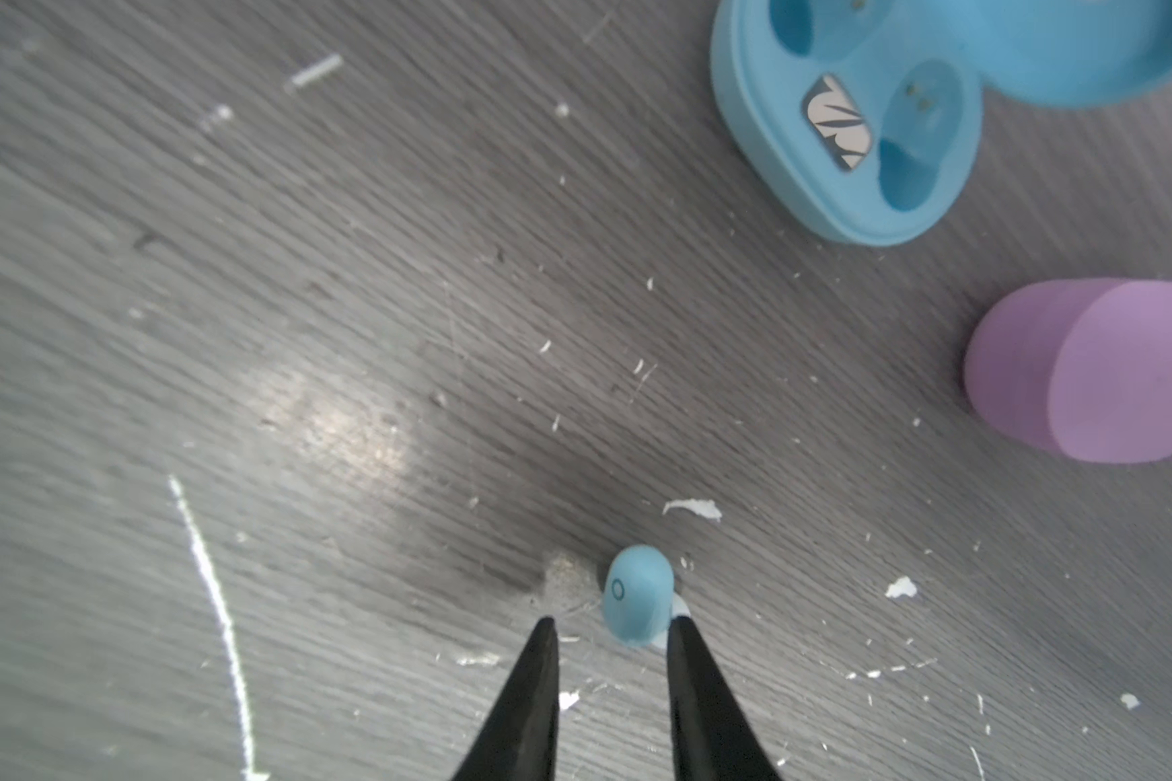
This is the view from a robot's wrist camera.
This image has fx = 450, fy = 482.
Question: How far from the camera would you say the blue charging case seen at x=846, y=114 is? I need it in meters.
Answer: 0.083 m

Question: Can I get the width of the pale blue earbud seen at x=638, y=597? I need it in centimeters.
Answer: 1.7 cm

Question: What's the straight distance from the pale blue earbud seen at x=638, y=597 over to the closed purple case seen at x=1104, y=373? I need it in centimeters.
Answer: 11.5 cm

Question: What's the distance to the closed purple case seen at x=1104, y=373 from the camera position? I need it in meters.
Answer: 0.101 m

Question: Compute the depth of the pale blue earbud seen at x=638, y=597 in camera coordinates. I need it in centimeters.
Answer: 10.1 cm

